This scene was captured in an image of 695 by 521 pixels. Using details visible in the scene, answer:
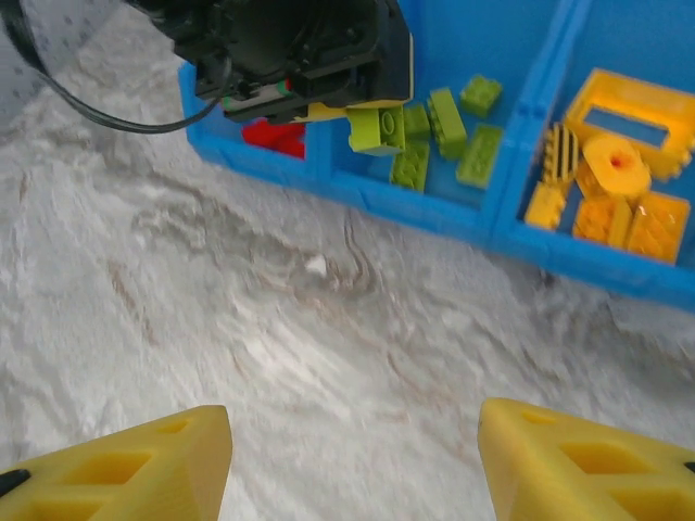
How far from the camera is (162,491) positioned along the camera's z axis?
63mm

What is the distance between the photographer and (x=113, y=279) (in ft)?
1.412

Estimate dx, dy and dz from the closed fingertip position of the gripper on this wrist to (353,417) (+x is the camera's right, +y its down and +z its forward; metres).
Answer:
(0.002, 0.085, 0.233)

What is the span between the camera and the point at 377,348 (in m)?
0.347

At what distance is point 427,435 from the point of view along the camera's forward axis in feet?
1.018

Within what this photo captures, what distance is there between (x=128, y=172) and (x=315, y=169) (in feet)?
0.888

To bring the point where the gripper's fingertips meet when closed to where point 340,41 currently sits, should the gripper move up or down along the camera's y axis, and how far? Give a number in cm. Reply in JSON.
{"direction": "up", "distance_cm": 12.0}

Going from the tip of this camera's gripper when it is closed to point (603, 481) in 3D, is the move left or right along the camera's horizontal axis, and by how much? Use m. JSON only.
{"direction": "right", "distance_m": 0.034}

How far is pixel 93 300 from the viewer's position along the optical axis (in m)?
0.423

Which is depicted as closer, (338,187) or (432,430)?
(432,430)

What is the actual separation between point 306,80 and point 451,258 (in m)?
0.227

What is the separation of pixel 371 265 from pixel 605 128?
25.2cm

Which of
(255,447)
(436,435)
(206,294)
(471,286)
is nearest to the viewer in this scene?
(436,435)

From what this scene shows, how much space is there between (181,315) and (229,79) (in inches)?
10.85

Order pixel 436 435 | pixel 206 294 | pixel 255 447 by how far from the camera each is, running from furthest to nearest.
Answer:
pixel 206 294, pixel 255 447, pixel 436 435

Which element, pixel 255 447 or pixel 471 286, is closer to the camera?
pixel 255 447

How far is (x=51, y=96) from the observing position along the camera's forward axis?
599 mm

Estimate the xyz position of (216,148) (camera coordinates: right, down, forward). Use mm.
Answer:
(-125, -107, 399)

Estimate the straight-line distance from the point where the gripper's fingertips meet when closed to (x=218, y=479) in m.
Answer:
0.030

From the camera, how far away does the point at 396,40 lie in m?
0.206

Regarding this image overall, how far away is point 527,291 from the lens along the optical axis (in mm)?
344

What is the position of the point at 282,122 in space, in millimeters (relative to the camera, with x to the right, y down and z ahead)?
(-35, -74, 226)

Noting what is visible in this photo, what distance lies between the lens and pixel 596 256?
0.291 meters

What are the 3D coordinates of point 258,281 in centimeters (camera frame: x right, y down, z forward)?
(-8.4, 1.9, 39.6)

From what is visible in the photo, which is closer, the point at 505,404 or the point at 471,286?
the point at 505,404

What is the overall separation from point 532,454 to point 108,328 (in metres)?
0.428

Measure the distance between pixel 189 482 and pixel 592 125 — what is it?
442 mm
